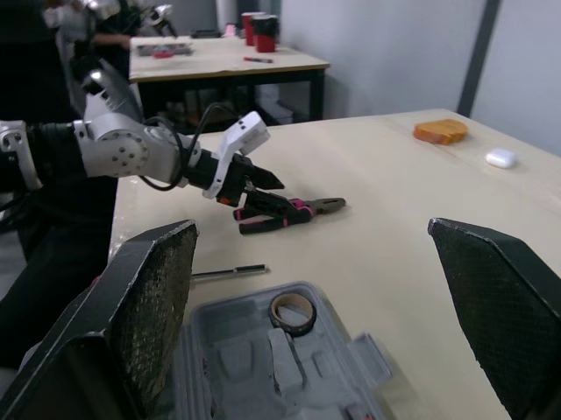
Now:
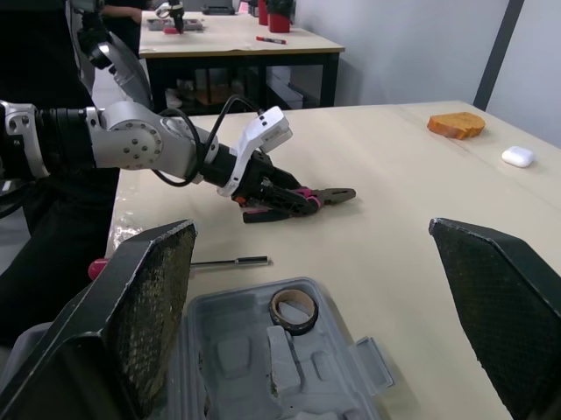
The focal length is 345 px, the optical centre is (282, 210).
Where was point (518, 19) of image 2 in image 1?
[491, 30]
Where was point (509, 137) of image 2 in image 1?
[492, 141]
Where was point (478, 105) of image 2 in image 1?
[460, 112]
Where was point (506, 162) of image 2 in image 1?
[490, 164]
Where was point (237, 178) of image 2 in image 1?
moved
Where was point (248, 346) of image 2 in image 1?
[250, 349]
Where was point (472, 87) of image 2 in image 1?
[452, 96]
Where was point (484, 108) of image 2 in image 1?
[467, 115]
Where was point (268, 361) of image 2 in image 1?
[270, 363]
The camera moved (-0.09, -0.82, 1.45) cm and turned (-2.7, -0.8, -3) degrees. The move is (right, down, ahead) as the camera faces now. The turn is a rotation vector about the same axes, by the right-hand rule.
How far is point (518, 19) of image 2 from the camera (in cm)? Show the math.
In image 1: (491, 30)
Lens distortion: small
Corrected for the turn = (491, 30) rotated by (2.7, 0.8, 3) degrees = (513, 19)
Disparity in x = 513 - 518 = -5 px, too small to triangulate
Depth: about 76.1 cm
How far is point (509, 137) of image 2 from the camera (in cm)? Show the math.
In image 1: (492, 141)
Lens distortion: small
Corrected for the turn = (492, 141) rotated by (2.7, 0.8, 3) degrees = (505, 135)
Disparity in x = 505 - 509 = -4 px, too small to triangulate
Depth: about 70.5 cm
